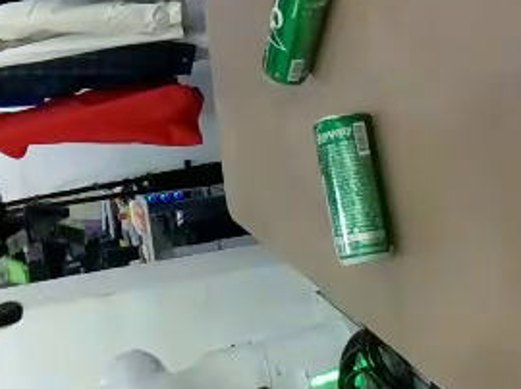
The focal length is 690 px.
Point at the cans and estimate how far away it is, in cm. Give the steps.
Location: (296, 20)
Edge pixels: (271, 15), (324, 26)
Size in the image = √((324 - 271)² + (26 - 15)²) = 54 px
Actual size ≈ 5.3 cm
Distance from the camera = focal length · actual size / size in the image = 690 · 5.3 / 54 = 67.7 cm
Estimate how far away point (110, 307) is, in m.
2.13
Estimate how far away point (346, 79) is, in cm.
63.9
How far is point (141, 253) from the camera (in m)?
3.53
